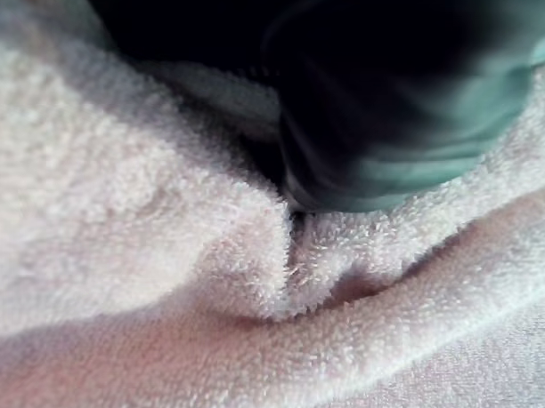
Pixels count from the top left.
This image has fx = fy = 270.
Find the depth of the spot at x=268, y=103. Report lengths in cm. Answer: roughly 8.4 centimeters
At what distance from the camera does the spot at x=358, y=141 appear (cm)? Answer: roughly 6.1 centimeters
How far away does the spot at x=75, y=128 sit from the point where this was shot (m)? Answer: roughly 0.088 meters
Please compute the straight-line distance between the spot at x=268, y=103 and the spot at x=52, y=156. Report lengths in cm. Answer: roughly 7.0 centimeters
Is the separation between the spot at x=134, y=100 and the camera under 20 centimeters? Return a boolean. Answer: true
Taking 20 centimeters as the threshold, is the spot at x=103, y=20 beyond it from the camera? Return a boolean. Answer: false
